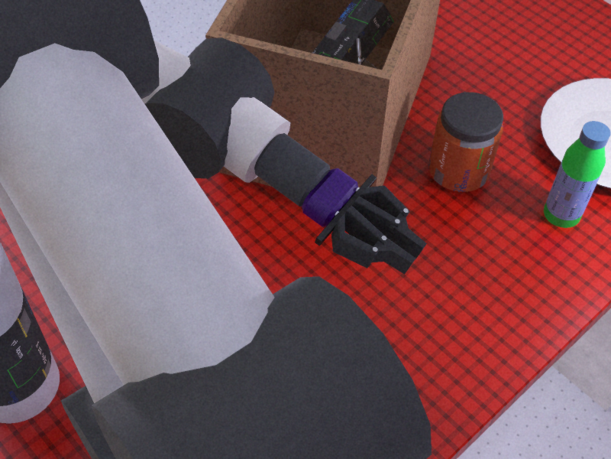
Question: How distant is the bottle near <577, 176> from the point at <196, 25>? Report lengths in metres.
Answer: About 1.862 m.

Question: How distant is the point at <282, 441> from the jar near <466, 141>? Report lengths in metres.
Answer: About 0.689 m.

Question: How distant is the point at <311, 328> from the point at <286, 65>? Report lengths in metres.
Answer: About 0.554 m.

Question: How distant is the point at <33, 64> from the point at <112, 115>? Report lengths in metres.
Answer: About 0.045 m.

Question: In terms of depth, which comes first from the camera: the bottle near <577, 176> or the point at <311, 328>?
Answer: The point at <311, 328>.

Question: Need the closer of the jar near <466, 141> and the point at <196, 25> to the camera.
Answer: The jar near <466, 141>.

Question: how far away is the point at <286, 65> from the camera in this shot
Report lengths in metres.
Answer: About 0.890 m.

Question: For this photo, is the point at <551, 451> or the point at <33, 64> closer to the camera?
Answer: The point at <33, 64>.

